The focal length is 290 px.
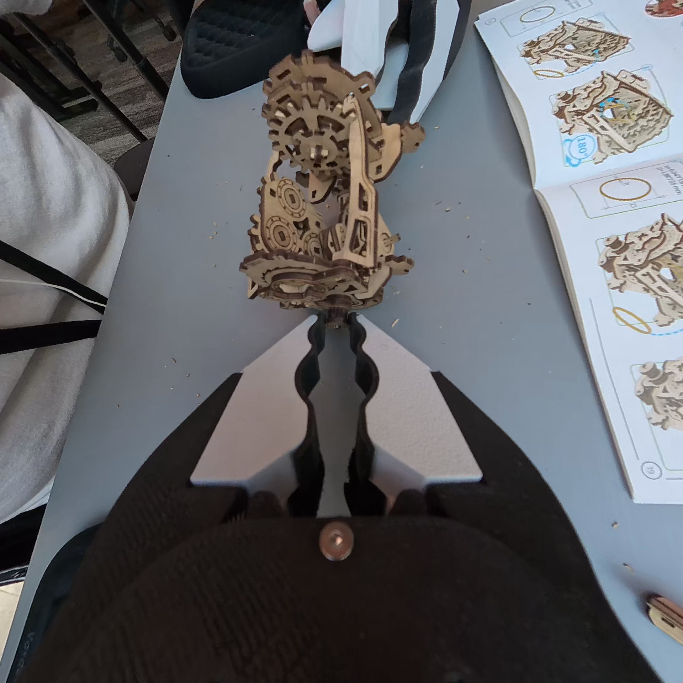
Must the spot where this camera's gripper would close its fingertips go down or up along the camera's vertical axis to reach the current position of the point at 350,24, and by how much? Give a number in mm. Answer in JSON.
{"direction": "up", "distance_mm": 134}

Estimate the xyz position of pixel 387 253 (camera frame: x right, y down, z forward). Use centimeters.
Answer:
(2.1, -4.0, 13.1)

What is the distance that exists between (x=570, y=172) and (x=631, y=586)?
18.5 cm

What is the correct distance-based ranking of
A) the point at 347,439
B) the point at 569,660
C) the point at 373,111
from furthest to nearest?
the point at 347,439 > the point at 373,111 > the point at 569,660

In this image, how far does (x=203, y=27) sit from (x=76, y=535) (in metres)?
0.42

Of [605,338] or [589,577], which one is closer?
[589,577]

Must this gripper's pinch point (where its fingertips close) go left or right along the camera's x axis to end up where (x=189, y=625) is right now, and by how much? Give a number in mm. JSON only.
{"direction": "left", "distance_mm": 20}

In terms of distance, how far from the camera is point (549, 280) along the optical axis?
0.14m

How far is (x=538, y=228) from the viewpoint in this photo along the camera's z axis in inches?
5.94

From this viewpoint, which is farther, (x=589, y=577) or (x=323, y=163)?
(x=323, y=163)

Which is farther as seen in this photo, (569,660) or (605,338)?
(605,338)

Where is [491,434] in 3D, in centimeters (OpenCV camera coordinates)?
(3.9, 2.4, 7.4)

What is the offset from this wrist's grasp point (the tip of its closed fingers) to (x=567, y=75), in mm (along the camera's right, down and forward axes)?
(124, -131, 2)

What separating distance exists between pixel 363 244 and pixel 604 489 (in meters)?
0.14

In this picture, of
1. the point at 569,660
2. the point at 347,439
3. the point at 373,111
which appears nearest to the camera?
the point at 569,660

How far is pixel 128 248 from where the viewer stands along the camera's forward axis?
24.1 cm

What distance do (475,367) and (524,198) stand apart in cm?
9.9

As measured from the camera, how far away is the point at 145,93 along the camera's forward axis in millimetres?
1719

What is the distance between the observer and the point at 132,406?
0.638 ft

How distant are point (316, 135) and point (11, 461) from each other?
27.7 cm

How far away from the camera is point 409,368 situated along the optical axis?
3.84 inches

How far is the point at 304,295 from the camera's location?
4.76 inches

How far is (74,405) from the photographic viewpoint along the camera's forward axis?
0.724ft

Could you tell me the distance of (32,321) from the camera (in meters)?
0.19

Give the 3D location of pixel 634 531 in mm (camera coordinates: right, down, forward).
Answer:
(112, 73, 109)

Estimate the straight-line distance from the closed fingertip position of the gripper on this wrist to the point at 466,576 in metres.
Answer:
0.12
